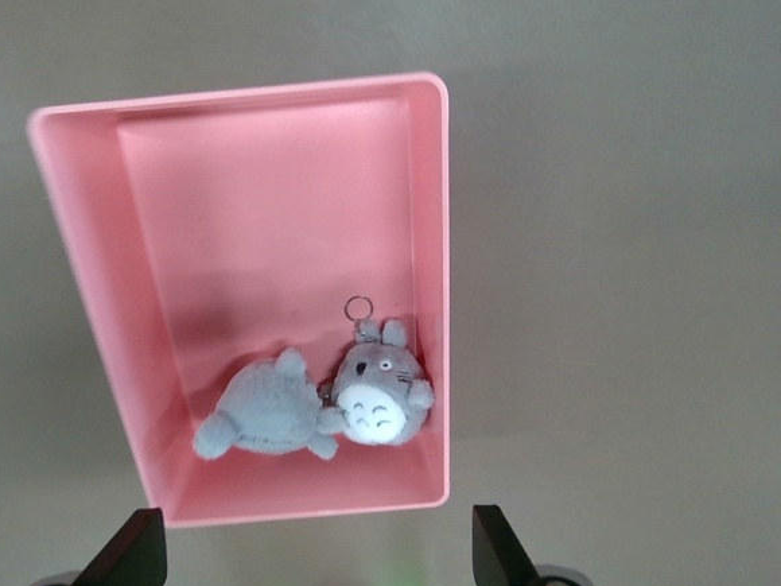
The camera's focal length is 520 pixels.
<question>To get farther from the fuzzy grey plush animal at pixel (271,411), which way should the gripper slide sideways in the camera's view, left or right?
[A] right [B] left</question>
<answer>A</answer>
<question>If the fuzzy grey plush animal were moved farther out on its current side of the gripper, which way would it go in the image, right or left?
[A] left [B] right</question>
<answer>A</answer>
